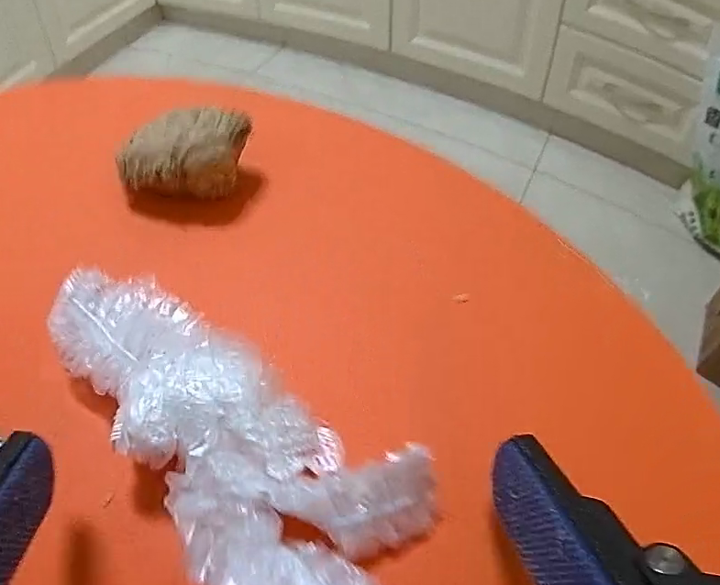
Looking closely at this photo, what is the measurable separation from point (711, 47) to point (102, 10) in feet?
5.039

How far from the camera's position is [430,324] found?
153 millimetres

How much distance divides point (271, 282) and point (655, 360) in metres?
0.116

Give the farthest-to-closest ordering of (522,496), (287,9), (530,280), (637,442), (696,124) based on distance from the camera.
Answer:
1. (287,9)
2. (696,124)
3. (530,280)
4. (637,442)
5. (522,496)

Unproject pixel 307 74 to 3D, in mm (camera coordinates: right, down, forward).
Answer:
(-126, -576, 1419)

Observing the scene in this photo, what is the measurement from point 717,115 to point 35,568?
48.64 inches

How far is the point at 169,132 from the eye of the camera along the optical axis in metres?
0.170

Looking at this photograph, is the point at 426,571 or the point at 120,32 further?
the point at 120,32

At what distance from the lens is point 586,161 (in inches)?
49.79

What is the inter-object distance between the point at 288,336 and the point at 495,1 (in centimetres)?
120.7

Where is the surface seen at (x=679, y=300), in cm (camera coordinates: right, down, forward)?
(66.9, 1.7, 104.6)

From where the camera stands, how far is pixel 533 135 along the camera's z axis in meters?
1.305

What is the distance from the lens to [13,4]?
1072mm

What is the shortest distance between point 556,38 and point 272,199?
116.8 centimetres

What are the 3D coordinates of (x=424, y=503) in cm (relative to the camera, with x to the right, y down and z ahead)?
(1.5, 4.6, 11.7)

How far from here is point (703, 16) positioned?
88.7 centimetres

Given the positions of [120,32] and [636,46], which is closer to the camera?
[636,46]

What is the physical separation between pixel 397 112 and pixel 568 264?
123.9cm

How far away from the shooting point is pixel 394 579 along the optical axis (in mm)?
113

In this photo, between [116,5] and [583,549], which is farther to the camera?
[116,5]

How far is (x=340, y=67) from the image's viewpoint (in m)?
1.442

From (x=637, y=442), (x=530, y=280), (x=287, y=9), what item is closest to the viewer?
(x=637, y=442)

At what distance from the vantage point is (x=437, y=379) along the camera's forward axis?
0.471 feet
